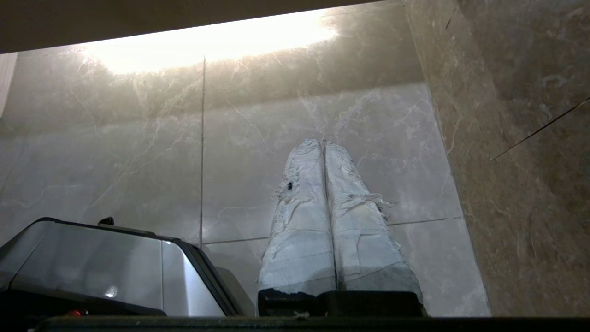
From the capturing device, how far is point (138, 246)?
1.354 ft

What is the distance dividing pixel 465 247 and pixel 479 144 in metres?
0.217

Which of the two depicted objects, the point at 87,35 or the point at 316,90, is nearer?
the point at 87,35

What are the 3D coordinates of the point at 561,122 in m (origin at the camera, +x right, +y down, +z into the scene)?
(0.325, -0.056, 0.359)

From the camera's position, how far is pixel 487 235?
0.541m

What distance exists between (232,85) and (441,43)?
1.663ft

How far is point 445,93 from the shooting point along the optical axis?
0.650 meters

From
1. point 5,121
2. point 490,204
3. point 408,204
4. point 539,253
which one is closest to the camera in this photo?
point 539,253

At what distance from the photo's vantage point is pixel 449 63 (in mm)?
615

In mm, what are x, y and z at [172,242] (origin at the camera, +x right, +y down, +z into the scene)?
(-175, 105, 417)

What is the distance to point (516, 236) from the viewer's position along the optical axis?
0.465m

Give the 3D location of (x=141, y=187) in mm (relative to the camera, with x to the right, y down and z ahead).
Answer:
(-370, 46, 706)

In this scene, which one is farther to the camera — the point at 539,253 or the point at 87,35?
the point at 87,35

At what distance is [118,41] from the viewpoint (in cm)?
86.6

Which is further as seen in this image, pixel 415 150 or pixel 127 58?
pixel 127 58

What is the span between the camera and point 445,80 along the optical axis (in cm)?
63.8

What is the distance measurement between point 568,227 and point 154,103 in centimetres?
86.4

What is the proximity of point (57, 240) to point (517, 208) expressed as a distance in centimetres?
68.7

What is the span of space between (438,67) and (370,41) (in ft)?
0.689

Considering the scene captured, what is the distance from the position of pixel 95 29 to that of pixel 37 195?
0.442m

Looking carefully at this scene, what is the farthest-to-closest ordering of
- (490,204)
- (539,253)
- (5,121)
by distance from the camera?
(5,121)
(490,204)
(539,253)

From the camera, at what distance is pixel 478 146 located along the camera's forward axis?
543 millimetres

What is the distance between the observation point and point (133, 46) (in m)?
0.852
